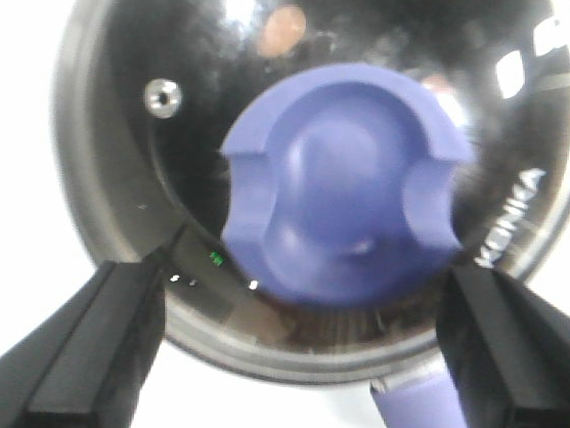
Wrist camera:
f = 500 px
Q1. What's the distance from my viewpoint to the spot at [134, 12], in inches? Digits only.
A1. 6.8

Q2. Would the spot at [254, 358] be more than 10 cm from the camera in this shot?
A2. Yes.

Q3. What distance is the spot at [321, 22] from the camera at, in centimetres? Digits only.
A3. 22.4

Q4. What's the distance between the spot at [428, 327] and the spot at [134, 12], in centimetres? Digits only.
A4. 15.2

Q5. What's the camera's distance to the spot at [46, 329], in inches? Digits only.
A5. 3.2

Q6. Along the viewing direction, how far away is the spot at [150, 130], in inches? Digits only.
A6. 9.0

